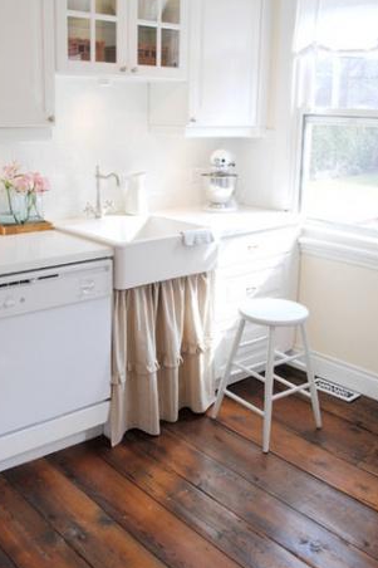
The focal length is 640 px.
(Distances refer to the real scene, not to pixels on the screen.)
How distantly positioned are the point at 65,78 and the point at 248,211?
4.16 ft

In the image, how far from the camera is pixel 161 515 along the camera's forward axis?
8.01 ft

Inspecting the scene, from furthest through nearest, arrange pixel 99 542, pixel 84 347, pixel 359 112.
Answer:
pixel 359 112
pixel 84 347
pixel 99 542

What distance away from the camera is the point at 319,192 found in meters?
3.59

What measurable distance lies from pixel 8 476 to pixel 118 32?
1.99 meters

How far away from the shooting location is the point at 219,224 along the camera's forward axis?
327 cm

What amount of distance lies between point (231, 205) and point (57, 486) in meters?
1.86

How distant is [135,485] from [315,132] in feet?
6.89

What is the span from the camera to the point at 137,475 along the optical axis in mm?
2691

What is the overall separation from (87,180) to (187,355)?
1035 millimetres

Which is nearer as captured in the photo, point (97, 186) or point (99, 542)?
point (99, 542)

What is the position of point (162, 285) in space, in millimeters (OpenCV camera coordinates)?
(-120, 8, 2910)

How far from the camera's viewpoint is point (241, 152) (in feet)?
12.8

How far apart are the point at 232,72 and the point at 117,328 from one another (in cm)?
156

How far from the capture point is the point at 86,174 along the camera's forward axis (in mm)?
3273

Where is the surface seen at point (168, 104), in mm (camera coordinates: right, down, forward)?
(-107, -951, 3368)

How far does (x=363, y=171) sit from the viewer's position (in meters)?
3.34

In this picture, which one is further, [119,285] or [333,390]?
[333,390]

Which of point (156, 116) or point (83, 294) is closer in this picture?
point (83, 294)

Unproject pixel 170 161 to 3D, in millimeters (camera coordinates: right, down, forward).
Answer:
(-109, -706, 3663)

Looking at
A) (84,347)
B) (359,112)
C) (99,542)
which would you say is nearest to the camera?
(99,542)

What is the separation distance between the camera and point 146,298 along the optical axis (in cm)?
286

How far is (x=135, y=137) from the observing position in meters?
3.44
